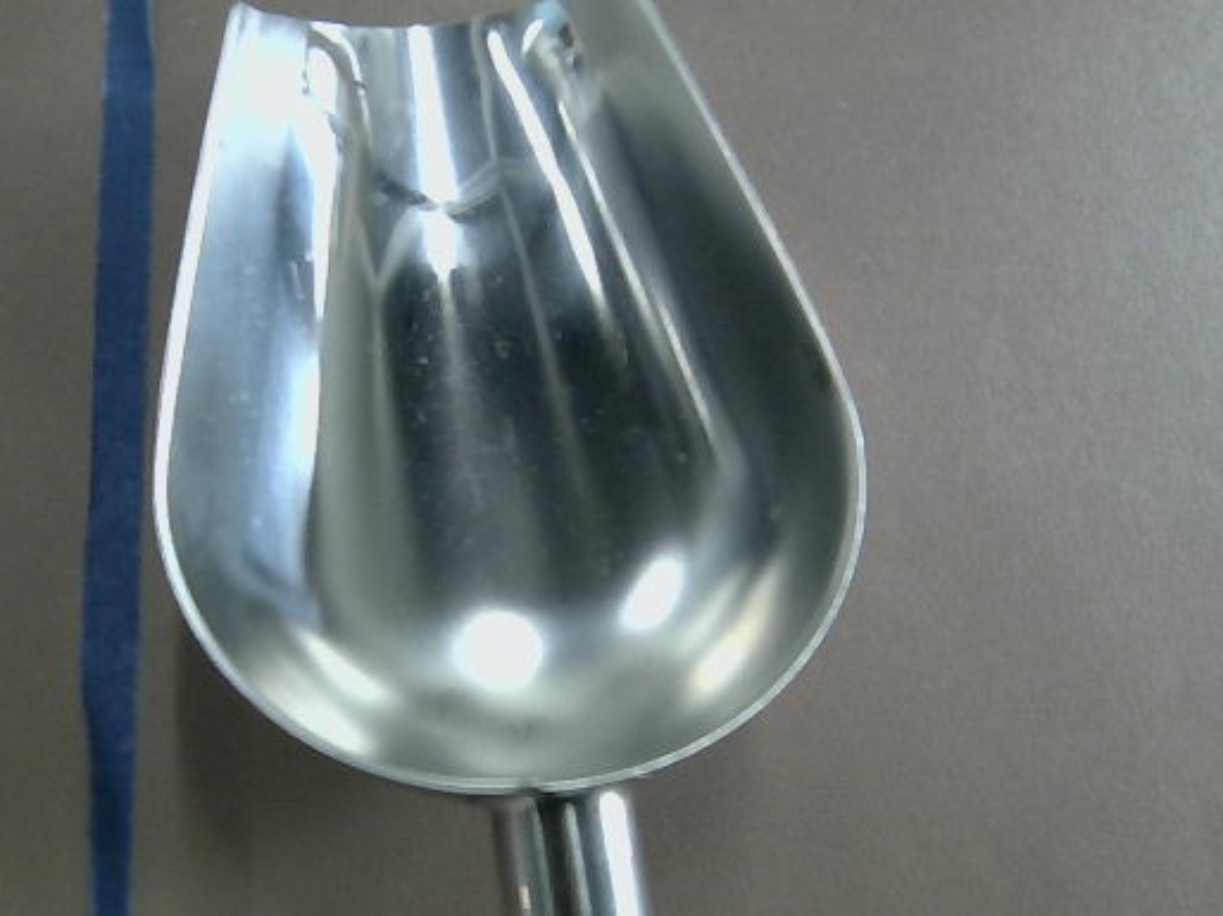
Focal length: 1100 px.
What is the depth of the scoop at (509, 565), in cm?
20.1
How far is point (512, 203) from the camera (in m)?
0.20
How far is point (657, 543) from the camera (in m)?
0.18
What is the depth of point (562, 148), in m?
0.20
